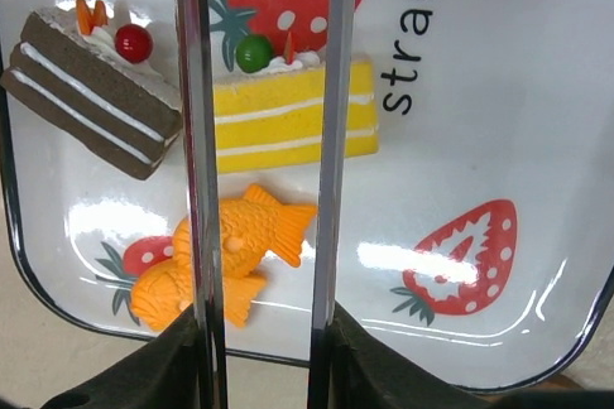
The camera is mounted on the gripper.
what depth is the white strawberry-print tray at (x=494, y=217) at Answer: Close to 8.3 in.
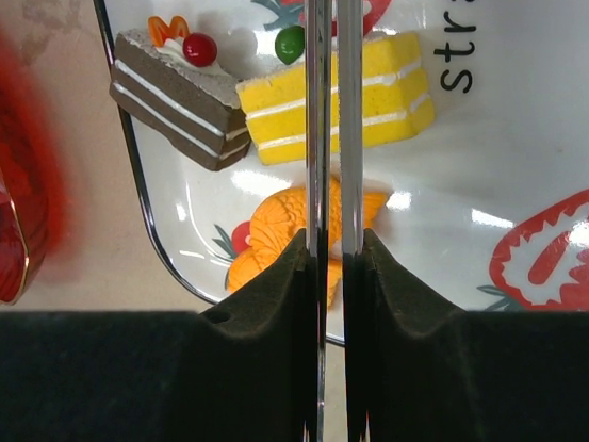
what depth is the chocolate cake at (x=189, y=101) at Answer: Close to 6.6 in.
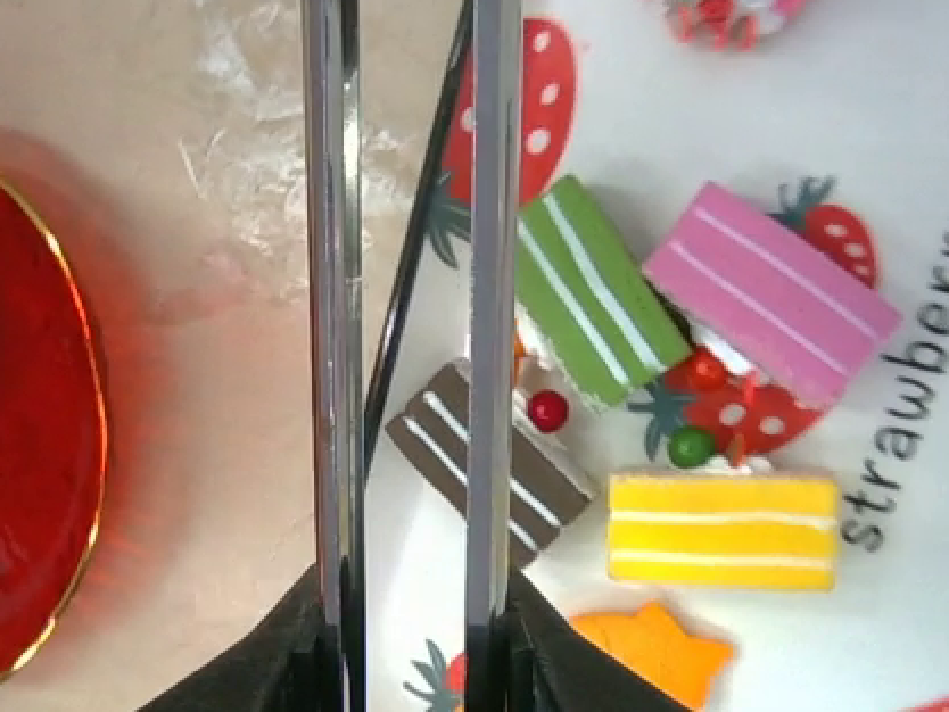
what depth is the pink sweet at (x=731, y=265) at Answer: Close to 9.9 in.
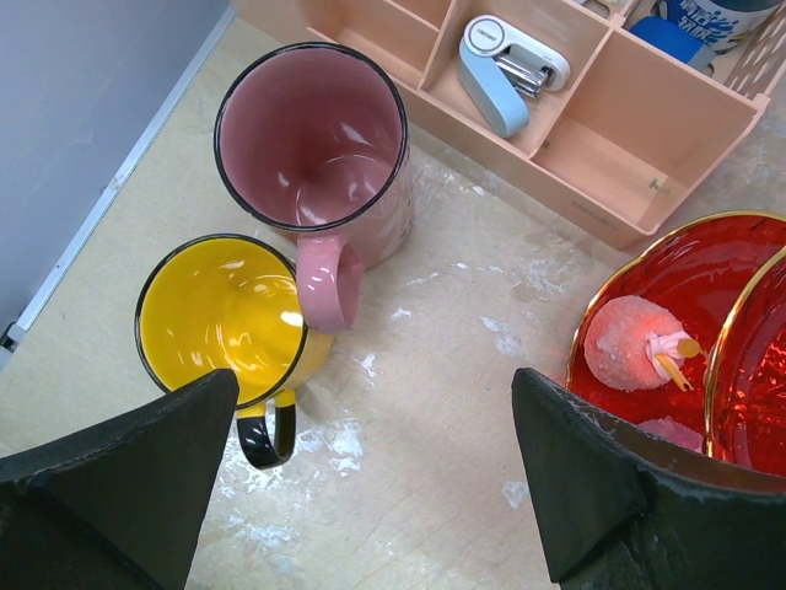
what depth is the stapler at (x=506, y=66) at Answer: Close to 11.0 in.
